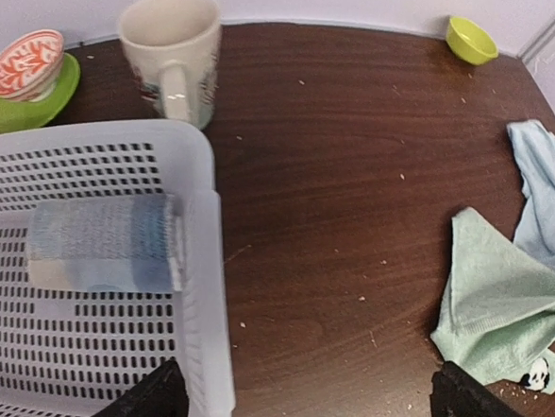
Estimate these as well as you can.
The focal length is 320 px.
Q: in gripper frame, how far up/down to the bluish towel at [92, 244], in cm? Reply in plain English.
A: For the arm to point straight at the bluish towel at [92, 244], its up/down shift in the gripper frame is 2.0 centimetres down.
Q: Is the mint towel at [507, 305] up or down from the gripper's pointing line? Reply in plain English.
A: For pointing at the mint towel at [507, 305], the required vertical shift in the end effector's frame is down.
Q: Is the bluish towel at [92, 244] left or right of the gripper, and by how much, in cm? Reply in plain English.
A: Centering the tool tip on the bluish towel at [92, 244] calls for a sideways translation of 17.3 centimetres to the left.
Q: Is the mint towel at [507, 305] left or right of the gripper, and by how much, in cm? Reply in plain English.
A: Centering the tool tip on the mint towel at [507, 305] calls for a sideways translation of 21.7 centimetres to the right.
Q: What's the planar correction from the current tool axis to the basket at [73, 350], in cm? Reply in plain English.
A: To line the gripper up with the basket at [73, 350] in its own frame, it should move 22.1 centimetres to the left and 11.9 centimetres down.
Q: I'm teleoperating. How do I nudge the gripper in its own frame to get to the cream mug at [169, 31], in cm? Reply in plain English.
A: The hand-frame displacement from the fingertips to the cream mug at [169, 31] is 13.9 centimetres to the left, 14.9 centimetres up and 24.6 centimetres forward.
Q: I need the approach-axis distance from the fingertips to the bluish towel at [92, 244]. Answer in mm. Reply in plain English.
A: The axial distance from the jaws to the bluish towel at [92, 244] is 122 millimetres.
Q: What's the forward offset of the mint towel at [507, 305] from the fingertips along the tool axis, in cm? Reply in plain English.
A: The remaining forward travel before the fingers are even with the mint towel at [507, 305] is 16.5 centimetres.
